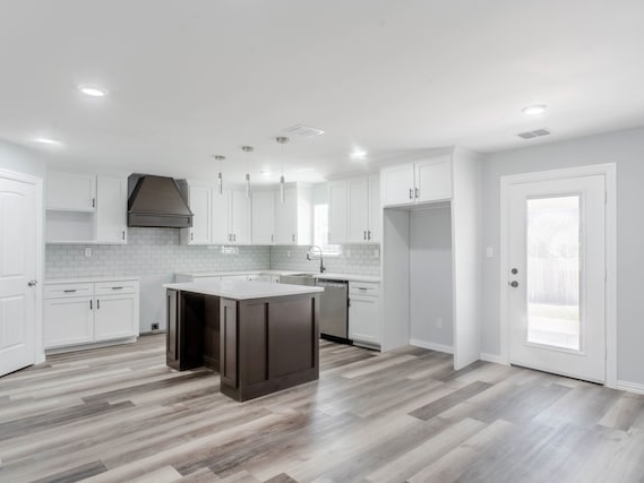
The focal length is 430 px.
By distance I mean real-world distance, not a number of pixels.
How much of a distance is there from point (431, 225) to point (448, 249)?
0.39 m

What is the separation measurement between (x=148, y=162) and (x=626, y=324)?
553 centimetres

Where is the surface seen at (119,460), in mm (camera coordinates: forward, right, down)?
(2665, -1265, 1371)

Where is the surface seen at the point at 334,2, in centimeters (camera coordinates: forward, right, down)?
(191, 6, -107)

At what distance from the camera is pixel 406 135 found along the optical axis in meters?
4.11

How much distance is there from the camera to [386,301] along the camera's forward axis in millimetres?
5454

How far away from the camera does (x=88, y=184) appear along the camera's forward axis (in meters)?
5.80

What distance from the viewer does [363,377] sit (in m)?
4.36

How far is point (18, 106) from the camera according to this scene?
3.32 metres

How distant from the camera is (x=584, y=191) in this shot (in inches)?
164

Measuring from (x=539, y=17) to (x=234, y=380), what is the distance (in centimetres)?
337

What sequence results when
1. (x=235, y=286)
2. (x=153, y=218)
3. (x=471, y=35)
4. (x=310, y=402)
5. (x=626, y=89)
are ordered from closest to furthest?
(x=471, y=35)
(x=626, y=89)
(x=310, y=402)
(x=235, y=286)
(x=153, y=218)

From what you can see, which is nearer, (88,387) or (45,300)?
(88,387)

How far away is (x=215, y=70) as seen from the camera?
2.64 metres

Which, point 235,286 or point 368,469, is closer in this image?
point 368,469

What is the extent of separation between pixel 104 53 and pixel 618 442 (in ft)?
13.5

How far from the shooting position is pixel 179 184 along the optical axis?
6.78m

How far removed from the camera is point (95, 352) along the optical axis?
5.43 m

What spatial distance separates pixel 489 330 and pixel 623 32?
11.5 feet

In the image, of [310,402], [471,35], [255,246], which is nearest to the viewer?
[471,35]

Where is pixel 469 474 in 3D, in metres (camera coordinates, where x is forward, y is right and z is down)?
(2.51, 0.87, 1.38)

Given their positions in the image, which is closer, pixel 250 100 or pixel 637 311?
pixel 250 100

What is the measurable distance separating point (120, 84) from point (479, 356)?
4.54m
